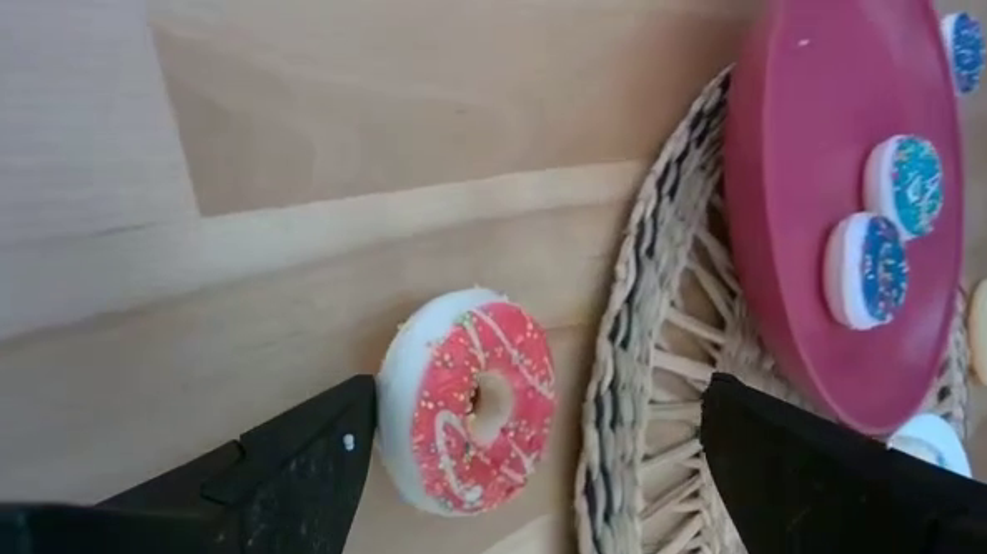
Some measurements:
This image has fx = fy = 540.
Should the jaws be shifted right to match up with the blue-iced sprinkled donut near (886,268)?
Yes.

How far in the gripper's pointing direction does the blue-iced sprinkled donut near (886,268) lie beyond the fingertips?
About 4.7 in along the axis.

